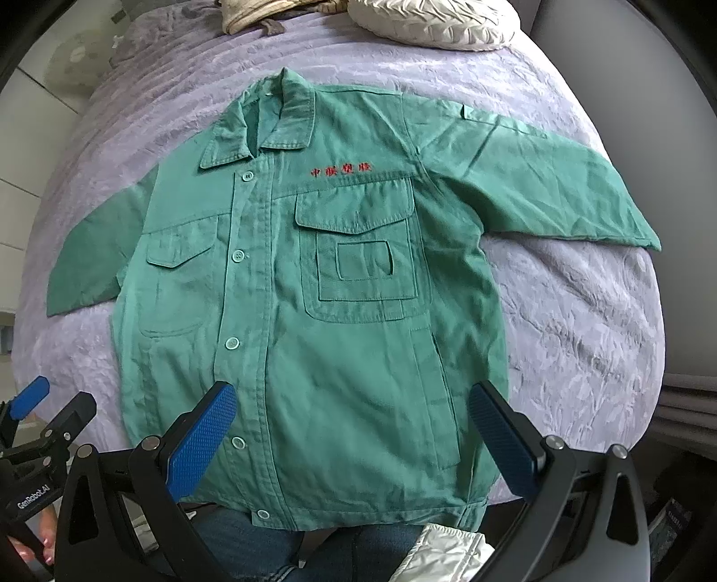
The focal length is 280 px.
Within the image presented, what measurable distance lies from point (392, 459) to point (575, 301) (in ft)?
0.895

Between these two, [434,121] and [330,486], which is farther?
[434,121]

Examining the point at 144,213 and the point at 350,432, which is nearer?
the point at 350,432

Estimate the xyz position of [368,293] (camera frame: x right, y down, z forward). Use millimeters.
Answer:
(15, -9, 283)

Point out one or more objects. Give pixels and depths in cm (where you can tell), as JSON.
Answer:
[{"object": "round pleated cushion", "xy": [434, 22]}, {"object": "green button-up work jacket", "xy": [314, 314], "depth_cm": 27.8}, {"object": "lilac textured cover", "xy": [582, 314], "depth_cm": 24.6}]

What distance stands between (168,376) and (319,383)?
20.0cm

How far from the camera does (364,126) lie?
1.024ft

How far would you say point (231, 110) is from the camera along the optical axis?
0.327 metres

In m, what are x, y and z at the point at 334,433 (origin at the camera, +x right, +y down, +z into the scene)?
(-0.017, 0.119, 0.231)

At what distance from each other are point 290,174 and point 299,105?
0.407ft

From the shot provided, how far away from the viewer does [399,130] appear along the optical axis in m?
0.304

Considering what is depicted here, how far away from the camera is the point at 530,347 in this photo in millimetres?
250

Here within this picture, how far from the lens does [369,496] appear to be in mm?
220

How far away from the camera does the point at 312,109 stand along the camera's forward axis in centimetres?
32.0

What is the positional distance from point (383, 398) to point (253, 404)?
0.125 metres

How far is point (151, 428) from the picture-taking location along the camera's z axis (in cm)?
27.6

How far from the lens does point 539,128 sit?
27.6cm
